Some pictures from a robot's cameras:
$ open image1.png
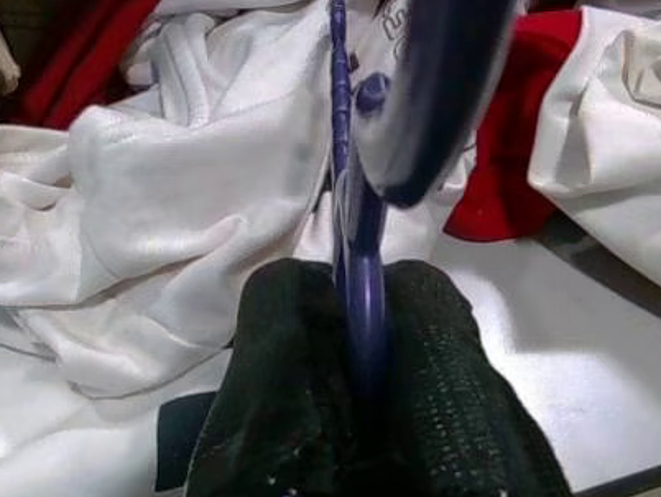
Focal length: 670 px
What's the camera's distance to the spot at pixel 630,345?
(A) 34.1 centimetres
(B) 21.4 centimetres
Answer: B
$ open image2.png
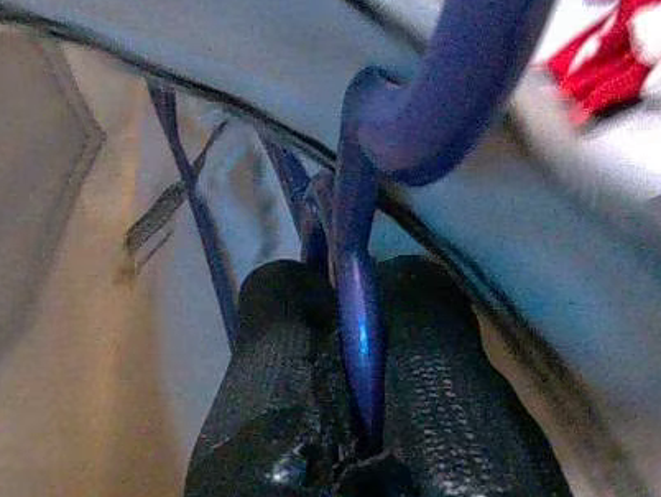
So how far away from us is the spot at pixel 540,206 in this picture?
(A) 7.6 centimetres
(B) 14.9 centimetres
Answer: A
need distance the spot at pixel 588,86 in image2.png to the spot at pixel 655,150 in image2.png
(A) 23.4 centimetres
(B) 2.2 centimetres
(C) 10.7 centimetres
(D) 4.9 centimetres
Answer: C
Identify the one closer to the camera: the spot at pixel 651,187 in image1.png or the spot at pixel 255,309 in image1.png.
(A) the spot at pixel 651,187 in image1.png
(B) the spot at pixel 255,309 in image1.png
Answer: B
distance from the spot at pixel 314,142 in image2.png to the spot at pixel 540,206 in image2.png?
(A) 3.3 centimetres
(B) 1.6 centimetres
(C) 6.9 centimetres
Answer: A
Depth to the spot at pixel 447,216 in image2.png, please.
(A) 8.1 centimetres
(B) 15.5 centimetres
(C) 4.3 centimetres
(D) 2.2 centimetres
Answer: A
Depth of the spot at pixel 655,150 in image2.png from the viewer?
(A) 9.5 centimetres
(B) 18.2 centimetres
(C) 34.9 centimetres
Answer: C
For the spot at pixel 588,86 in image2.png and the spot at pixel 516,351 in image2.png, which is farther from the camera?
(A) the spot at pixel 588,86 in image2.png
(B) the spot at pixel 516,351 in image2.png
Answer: A
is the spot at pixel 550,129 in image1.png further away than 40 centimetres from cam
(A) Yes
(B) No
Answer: B
